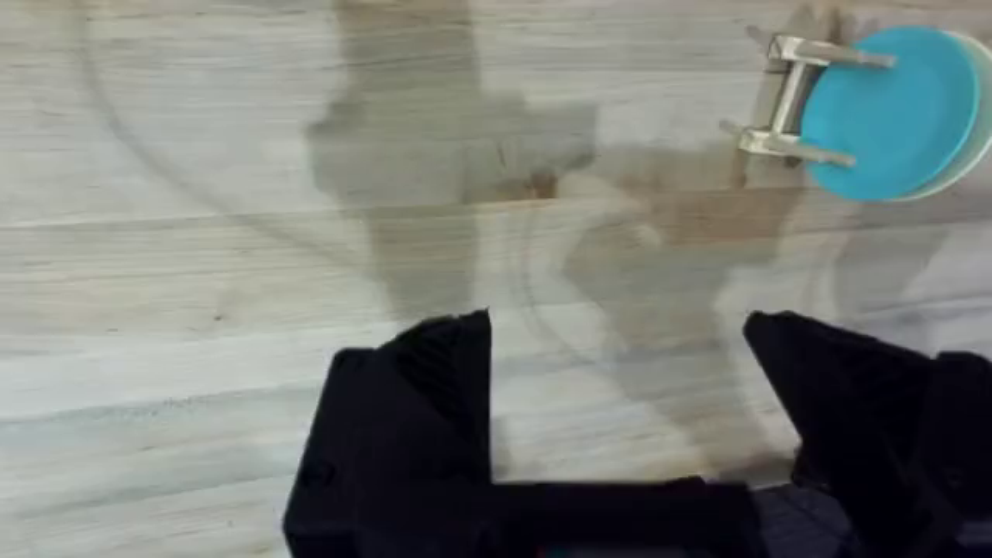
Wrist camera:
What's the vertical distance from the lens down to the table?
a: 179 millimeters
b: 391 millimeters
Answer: b
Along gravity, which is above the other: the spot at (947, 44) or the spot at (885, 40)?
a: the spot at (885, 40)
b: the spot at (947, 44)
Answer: b
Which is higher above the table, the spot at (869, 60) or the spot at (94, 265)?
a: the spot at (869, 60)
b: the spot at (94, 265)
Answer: a
